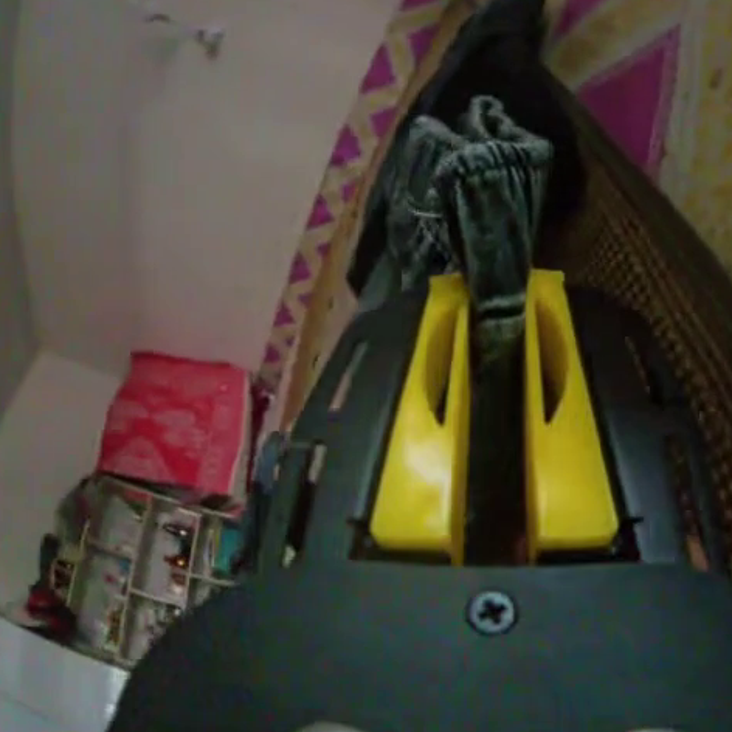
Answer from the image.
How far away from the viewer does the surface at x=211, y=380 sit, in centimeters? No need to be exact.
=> 322 cm from the camera.
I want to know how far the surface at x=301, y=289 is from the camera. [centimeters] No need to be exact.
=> 264 cm from the camera.
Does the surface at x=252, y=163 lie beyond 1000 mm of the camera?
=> Yes.
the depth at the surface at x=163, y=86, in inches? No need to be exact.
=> That's 72 in.
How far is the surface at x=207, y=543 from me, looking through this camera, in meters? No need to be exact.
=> That's 3.00 m.
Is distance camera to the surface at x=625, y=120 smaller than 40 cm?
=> Yes.
